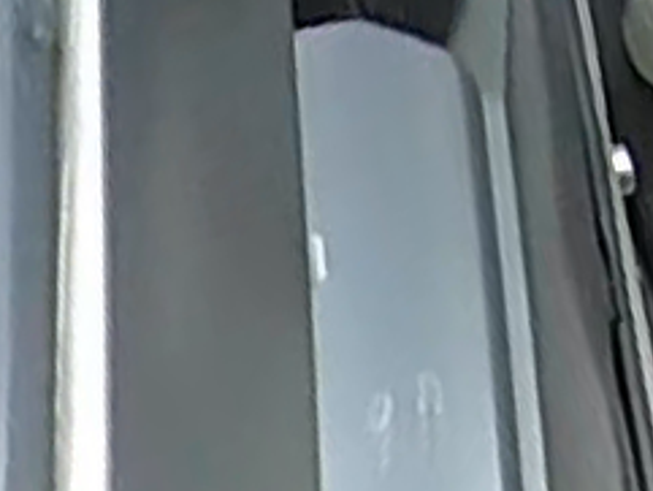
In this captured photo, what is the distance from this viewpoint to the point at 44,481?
18.6cm

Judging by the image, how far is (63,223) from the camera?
195mm

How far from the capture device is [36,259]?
0.191 m

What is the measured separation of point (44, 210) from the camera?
0.194 m

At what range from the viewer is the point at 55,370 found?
0.190 meters

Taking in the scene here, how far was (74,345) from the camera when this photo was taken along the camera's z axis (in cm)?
19.2

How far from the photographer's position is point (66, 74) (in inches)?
7.91

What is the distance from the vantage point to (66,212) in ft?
0.642
